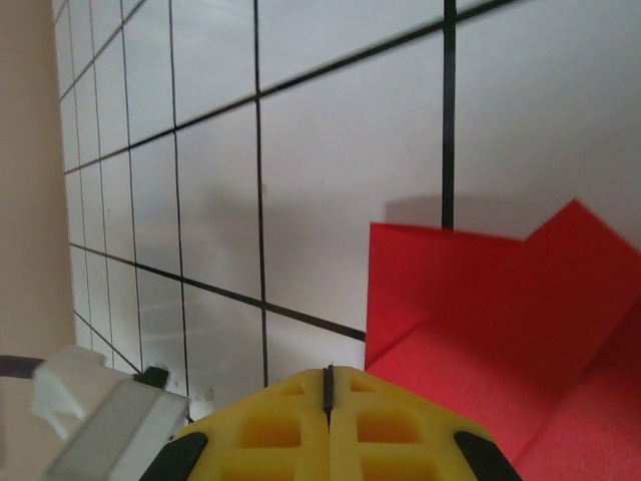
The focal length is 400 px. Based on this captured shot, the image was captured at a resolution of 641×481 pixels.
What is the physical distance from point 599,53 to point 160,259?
28.4cm

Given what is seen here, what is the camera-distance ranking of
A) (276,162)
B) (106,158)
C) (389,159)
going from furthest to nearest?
(106,158) → (276,162) → (389,159)

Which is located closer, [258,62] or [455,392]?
[455,392]

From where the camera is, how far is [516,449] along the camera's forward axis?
0.10m

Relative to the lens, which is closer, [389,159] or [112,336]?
[389,159]

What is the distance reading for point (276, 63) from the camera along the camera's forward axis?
0.568 feet

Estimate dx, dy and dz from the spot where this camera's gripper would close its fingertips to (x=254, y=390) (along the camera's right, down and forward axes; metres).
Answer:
(-0.037, 0.042, 0.115)

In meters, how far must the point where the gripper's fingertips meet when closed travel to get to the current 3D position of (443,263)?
0.05

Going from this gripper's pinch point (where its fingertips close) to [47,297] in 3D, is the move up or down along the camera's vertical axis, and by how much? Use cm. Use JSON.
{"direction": "down", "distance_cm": 4.4}

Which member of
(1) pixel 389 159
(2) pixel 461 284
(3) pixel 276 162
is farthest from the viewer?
(3) pixel 276 162

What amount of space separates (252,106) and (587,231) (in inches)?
5.97

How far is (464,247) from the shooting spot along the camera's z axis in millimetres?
111

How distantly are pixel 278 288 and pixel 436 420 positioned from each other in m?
0.12

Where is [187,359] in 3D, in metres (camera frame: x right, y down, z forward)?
(-0.091, 0.079, 0.272)

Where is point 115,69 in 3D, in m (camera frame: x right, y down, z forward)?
(-0.181, -0.155, 0.348)

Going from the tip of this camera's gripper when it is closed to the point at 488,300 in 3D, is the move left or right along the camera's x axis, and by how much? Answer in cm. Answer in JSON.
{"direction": "right", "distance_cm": 4.3}

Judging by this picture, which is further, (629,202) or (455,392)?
(455,392)

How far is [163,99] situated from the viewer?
0.27 m

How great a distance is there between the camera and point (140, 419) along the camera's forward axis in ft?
0.37

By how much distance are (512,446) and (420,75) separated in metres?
0.11

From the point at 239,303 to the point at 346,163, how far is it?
0.10 meters

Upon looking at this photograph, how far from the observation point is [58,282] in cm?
59.5

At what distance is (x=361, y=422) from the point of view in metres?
0.07

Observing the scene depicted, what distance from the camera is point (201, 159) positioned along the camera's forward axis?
23.4 centimetres

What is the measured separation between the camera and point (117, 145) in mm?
359

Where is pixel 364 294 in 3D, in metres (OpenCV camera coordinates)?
(0.016, 0.018, 0.145)

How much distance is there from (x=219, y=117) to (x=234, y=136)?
20 millimetres
